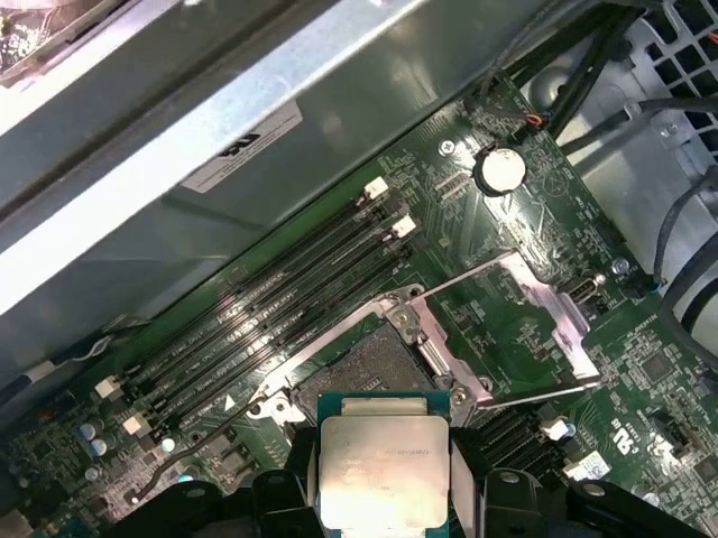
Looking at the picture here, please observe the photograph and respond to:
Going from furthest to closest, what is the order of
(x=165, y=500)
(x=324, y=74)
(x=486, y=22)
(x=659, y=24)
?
(x=659, y=24) → (x=486, y=22) → (x=165, y=500) → (x=324, y=74)

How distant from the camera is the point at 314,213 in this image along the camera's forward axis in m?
0.21

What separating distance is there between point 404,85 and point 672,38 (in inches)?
5.80

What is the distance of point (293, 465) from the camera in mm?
128

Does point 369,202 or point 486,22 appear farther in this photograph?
point 369,202

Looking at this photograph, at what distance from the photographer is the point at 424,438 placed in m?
0.15

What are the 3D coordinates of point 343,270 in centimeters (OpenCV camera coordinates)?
(-0.6, -0.2, 20.8)

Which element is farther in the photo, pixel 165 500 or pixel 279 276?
pixel 279 276

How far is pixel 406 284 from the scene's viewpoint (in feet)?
0.69

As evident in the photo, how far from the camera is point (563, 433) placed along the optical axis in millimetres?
198

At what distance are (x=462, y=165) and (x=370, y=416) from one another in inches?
4.93

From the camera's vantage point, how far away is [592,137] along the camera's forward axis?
0.23 m

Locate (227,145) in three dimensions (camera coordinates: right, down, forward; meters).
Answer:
(-0.018, -0.018, 0.061)

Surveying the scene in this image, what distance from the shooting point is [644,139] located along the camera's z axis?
224mm

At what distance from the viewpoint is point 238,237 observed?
177mm

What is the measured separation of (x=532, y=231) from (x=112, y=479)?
9.31 inches

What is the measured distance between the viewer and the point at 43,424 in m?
0.21

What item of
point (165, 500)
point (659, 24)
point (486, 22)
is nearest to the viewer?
point (165, 500)

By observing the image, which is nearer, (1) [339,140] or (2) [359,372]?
(1) [339,140]

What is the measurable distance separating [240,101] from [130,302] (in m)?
0.14

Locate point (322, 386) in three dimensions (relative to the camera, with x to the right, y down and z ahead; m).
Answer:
(-0.016, 0.052, 0.210)

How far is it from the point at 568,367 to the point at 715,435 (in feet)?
0.27

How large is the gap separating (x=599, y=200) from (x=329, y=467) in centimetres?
18.5
